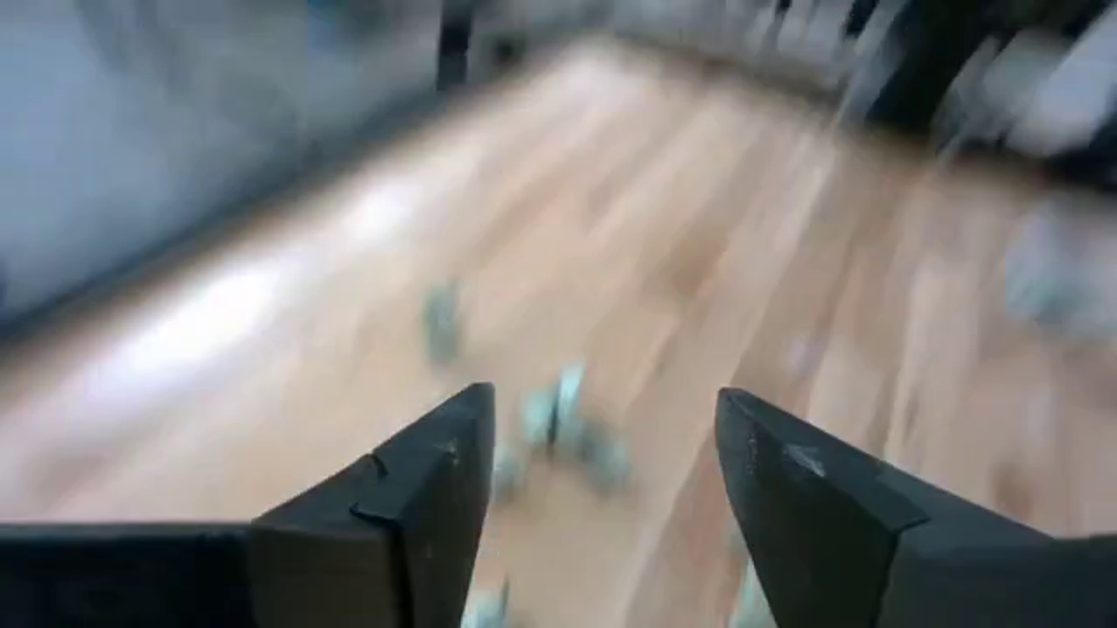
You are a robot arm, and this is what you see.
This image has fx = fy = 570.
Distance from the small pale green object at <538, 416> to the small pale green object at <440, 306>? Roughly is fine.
roughly 10 cm
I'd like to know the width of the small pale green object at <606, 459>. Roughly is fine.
I'd say 2 cm.
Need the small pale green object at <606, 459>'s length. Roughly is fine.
Around 4 cm, longest side.
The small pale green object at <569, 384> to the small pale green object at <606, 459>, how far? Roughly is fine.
I'd say 4 cm.
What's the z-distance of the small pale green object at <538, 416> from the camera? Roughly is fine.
Close to 29 cm.
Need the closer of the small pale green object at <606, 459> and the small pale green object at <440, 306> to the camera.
Closer: the small pale green object at <606, 459>
